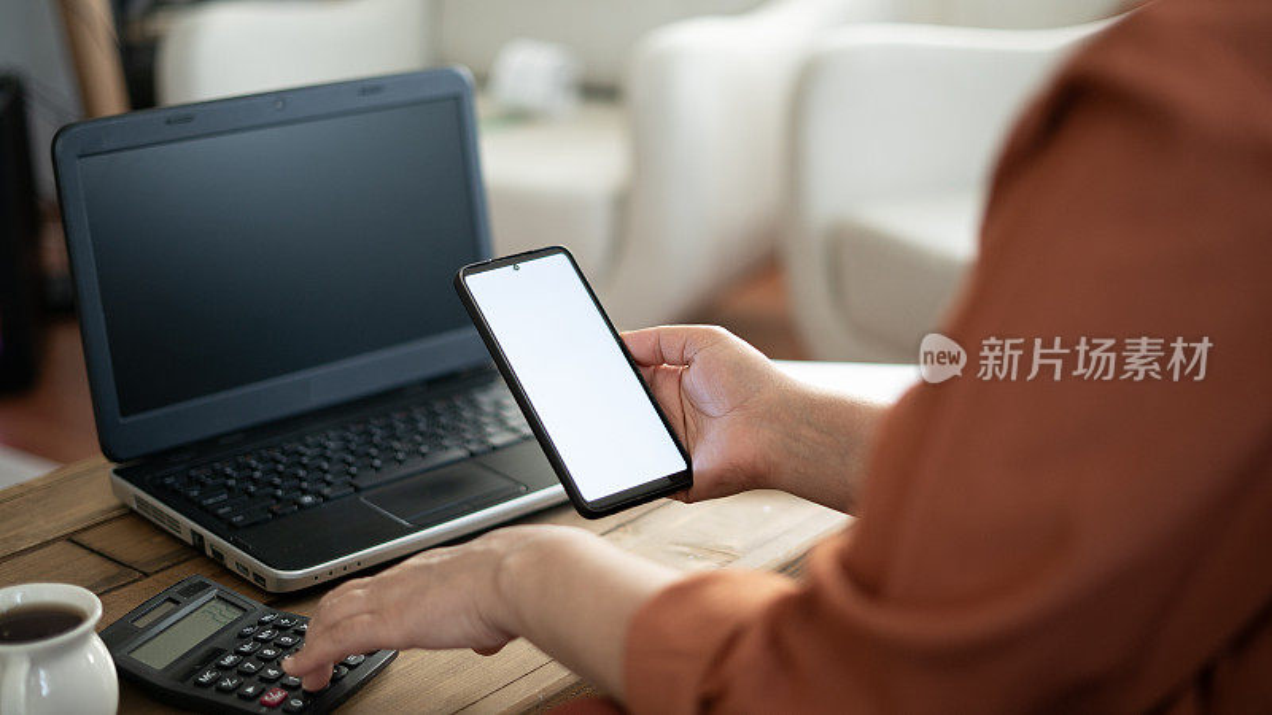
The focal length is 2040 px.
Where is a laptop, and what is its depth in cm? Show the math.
Location: (296, 326)
Opposite edges: (205, 107), (387, 560)
Apparent size = √((387 − 205)² + (560 − 107)²) = 488 px
Physical size ≈ 33.0 cm
Depth = focal length × physical size ÷ apparent size = 2040 × 33.0 ÷ 488 = 138.0 cm
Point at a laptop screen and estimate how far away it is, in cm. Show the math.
Location: (279, 247)
Opposite edges: (100, 301), (469, 189)
Apparent size = √((469 − 100)² + (301 − 189)²) = 386 px
Physical size ≈ 26.6 cm
Depth = focal length × physical size ÷ apparent size = 2040 × 26.6 ÷ 386 = 140.6 cm
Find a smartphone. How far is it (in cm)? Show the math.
Location: (573, 380)
Opposite edges: (496, 259), (649, 498)
Apparent size = √((649 − 496)² + (498 − 259)²) = 284 px
Physical size ≈ 17.4 cm
Depth = focal length × physical size ÷ apparent size = 2040 × 17.4 ÷ 284 = 125.0 cm
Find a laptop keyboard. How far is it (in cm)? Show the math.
Location: (352, 456)
Opposite edges: (183, 498), (520, 412)
Apparent size = √((520 − 183)² + (498 − 412)²) = 348 px
Physical size ≈ 22.9 cm
Depth = focal length × physical size ÷ apparent size = 2040 × 22.9 ÷ 348 = 134.2 cm
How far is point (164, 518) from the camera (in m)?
1.279
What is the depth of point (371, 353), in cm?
144.7
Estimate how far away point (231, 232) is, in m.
1.385
